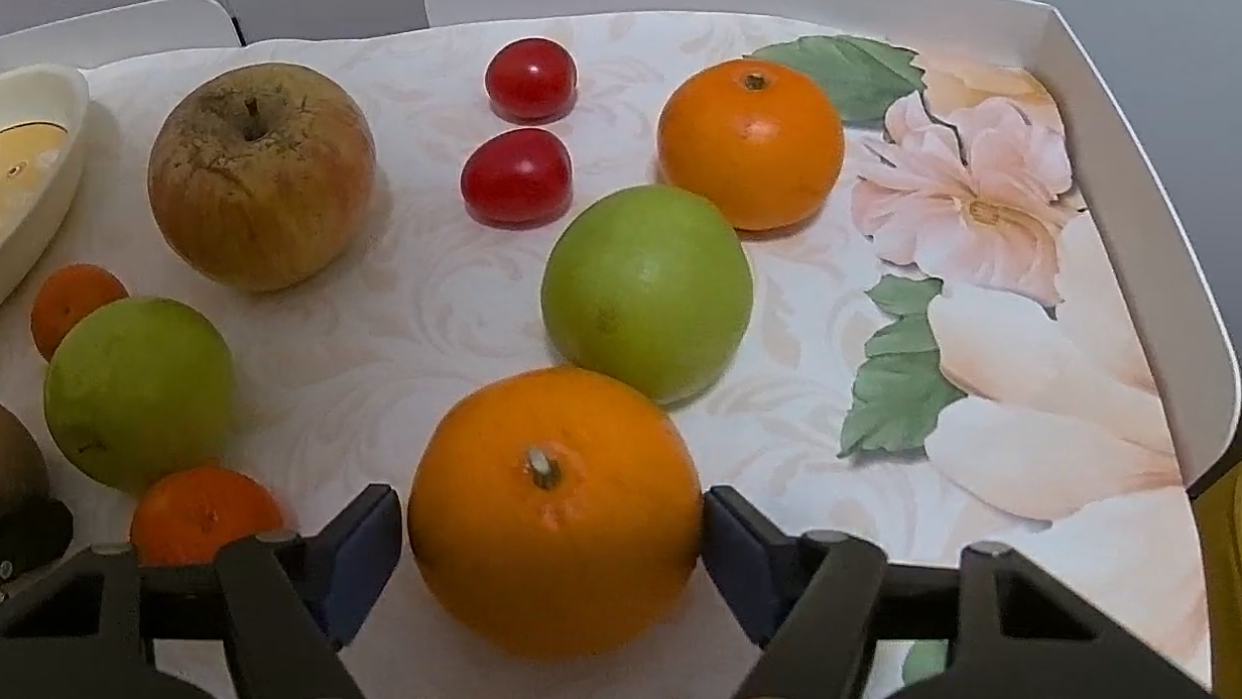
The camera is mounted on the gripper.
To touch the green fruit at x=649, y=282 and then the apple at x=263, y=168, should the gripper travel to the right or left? Left.
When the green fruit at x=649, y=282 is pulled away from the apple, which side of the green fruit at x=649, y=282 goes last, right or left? Left.
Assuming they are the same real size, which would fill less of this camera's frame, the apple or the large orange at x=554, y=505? The apple.
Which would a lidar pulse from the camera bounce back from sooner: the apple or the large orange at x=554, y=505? The large orange.
